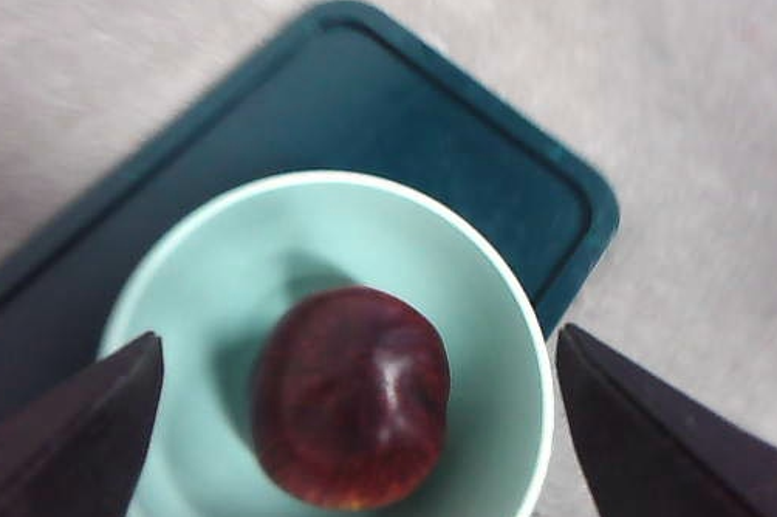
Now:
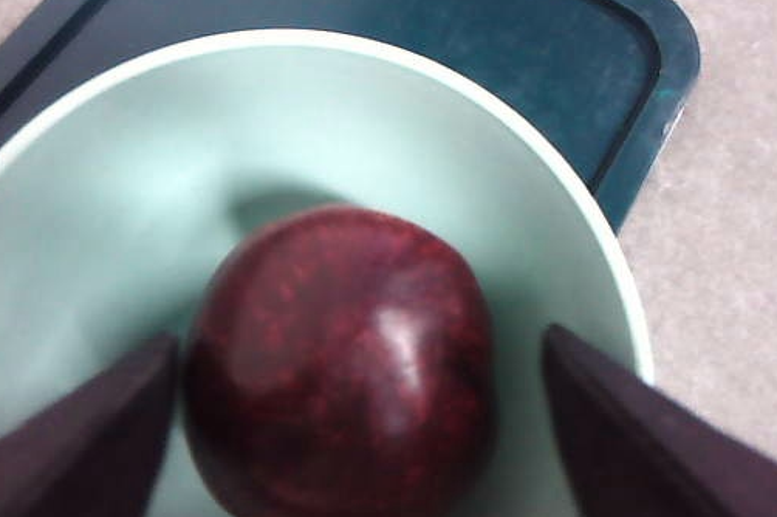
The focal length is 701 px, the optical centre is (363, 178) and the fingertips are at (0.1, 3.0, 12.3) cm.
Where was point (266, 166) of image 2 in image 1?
[314, 257]
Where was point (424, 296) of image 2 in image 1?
[404, 346]
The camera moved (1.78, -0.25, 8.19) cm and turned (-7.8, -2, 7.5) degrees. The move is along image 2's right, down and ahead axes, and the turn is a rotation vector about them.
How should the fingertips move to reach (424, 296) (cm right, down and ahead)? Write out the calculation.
Match in image 1: (404, 346)
Lens distortion: small
Without the rotation = (404, 346) rotated by (7.8, 2, -7.5) degrees = (442, 240)
Shift in y = 240 − 296 = -56 px
Pixels from centre = 240 − 178 = 62 px
Depth = (focal length × move down − pixels from centre × move ahead) / shift = (701 × (-0.25) − 62 × 8.19) / (-56) = (-175.25 − 507.78) / (-56) = -683.03 / (-56) = 12.2 cm
Right of the camera = (x − centre x) × depth / focal length = (424 − 363) × 12.2 / 701 = 1.1 cm
Down from the camera = (y − centre y) × depth / focal length = (296 − 178) × 12.2 / 701 = 2.1 cm
From the fingertips = (right, down, depth) − fingertips = (1.1, 2.1, 12.2) − (0.1, 3.0, 12.3) = (1.0, -0.9, -0.1) cm
Would the fingertips close on that exact spot? yes
